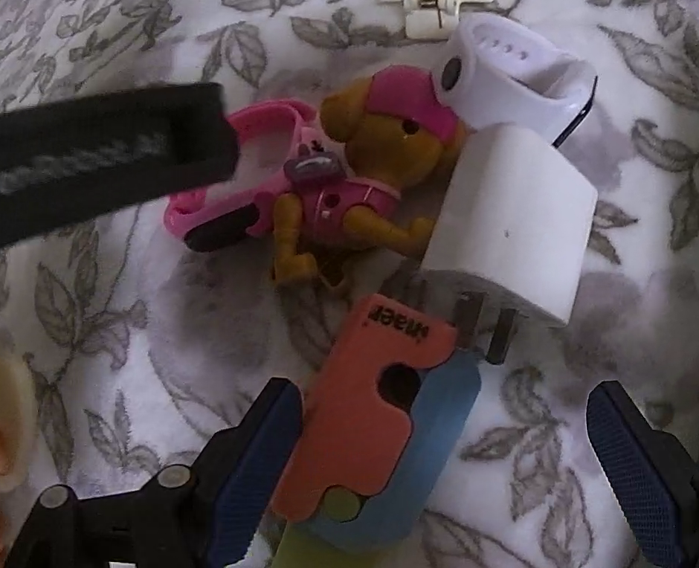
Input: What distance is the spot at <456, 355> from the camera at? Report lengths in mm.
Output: Approximately 117 mm.
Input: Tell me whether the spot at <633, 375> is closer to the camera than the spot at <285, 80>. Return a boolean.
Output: true
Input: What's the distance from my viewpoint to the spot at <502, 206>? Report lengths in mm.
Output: 102 mm, roughly.
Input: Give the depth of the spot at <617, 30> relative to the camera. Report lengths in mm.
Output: The camera is 147 mm from the spot at <617, 30>.
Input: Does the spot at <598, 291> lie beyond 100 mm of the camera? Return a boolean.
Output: true
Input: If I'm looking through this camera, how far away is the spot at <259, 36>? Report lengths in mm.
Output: About 198 mm from the camera.
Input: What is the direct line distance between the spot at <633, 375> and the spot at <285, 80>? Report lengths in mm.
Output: Roughly 176 mm.
